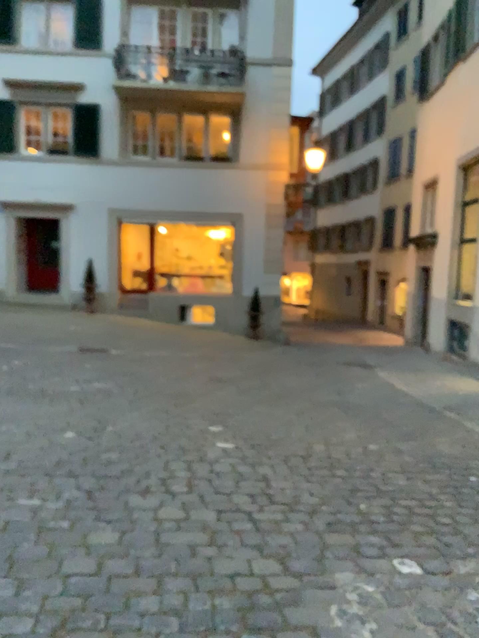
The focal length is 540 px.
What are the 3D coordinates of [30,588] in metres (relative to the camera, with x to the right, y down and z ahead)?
(-0.84, 1.11, 2.15)

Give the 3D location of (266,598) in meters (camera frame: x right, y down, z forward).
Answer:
(0.12, 1.18, 2.20)

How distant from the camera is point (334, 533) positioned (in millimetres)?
2859

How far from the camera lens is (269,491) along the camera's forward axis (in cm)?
340

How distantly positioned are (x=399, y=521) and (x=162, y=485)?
56.1 inches

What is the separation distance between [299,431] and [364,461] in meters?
0.80

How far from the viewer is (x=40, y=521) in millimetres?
2697

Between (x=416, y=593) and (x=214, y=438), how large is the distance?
7.50 feet

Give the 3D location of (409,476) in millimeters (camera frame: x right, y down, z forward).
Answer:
(1257, 1210, 3949)

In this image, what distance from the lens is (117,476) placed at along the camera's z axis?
3404mm

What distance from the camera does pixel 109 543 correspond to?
8.29 feet

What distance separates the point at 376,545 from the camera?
2.77m

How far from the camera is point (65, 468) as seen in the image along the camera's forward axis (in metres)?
3.44

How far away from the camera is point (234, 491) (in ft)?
11.0

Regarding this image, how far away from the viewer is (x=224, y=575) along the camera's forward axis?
2.34 meters
